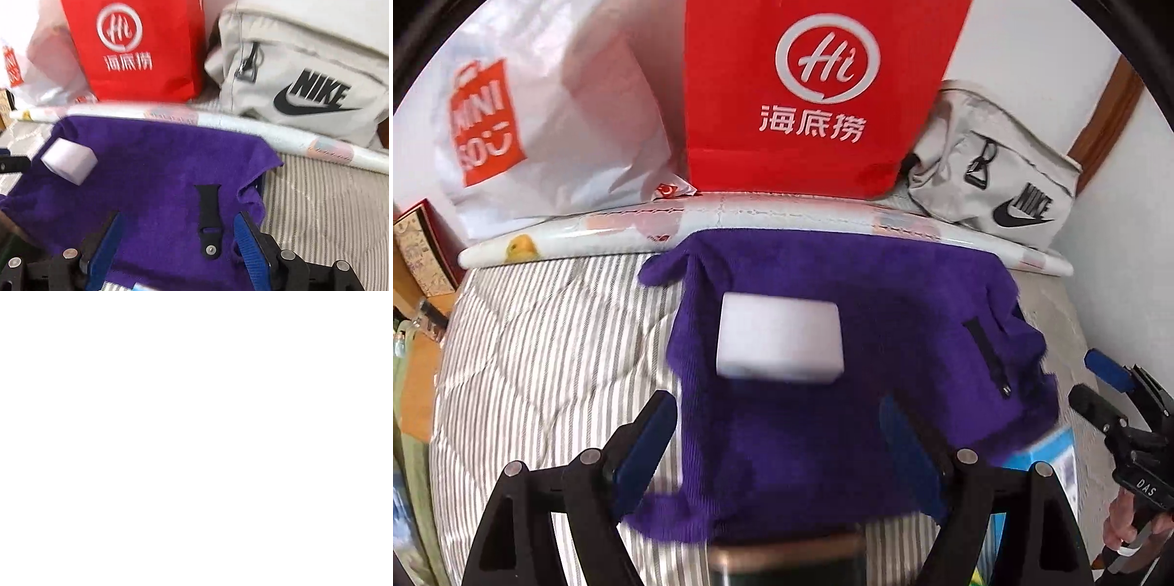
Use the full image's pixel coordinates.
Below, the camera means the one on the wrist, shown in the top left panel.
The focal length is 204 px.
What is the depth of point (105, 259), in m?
0.08
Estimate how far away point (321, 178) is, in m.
0.24
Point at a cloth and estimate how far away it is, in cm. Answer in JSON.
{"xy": [142, 174], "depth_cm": 26.9}
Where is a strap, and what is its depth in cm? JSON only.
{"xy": [209, 220], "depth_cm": 21.9}
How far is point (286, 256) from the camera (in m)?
0.07
